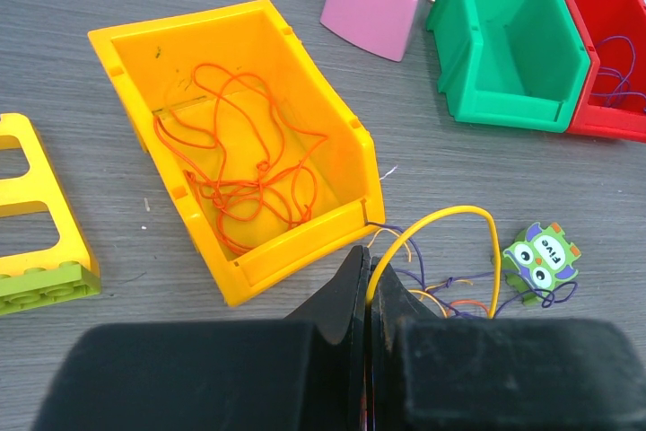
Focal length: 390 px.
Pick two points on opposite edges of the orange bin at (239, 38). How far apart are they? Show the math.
Real size ≈ 11.8 cm
Opposite edges: (158, 171), (326, 81)
Size in the image = √((326 − 158)² + (171 − 81)²) = 191 px
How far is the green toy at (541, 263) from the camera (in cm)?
31.0
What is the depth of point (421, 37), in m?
0.43
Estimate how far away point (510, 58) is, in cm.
44.9
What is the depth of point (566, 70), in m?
0.37
